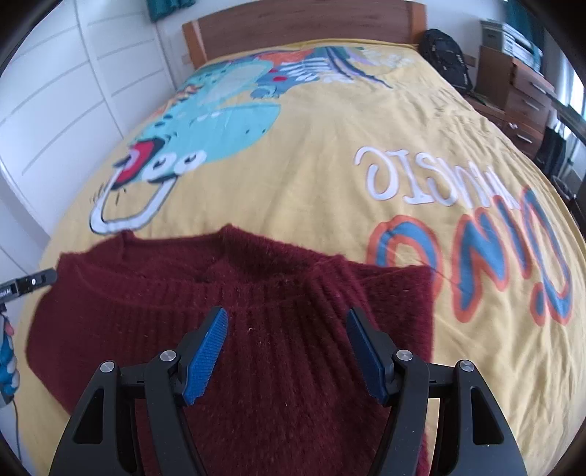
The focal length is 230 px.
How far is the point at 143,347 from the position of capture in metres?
0.148

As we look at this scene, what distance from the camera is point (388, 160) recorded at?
0.286m

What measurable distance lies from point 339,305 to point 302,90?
2.097 ft

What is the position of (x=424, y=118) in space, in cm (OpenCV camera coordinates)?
(30.9, -30.2, 38.6)

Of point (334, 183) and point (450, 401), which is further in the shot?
point (334, 183)

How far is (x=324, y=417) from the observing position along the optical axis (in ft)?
0.372

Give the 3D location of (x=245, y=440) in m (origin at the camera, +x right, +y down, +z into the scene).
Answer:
(-0.029, 0.125, 0.107)

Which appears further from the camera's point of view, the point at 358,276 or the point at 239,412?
the point at 358,276

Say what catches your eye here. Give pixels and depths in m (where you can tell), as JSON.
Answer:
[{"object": "wooden headboard", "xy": [303, 22]}, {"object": "bedspread", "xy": [311, 175], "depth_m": 0.281}, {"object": "black backpack", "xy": [444, 59]}, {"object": "sweater", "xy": [182, 293], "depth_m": 0.184}]

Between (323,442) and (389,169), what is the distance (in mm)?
311

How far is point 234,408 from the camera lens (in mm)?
121

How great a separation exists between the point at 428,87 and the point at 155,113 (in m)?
1.183

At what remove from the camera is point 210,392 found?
0.129 m

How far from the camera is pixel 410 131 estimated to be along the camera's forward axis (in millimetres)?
341

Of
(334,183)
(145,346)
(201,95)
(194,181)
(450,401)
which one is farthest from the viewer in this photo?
(201,95)

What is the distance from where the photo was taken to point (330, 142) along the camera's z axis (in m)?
0.326

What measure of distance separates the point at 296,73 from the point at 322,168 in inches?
28.42

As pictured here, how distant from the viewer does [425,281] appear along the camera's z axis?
5.74 inches
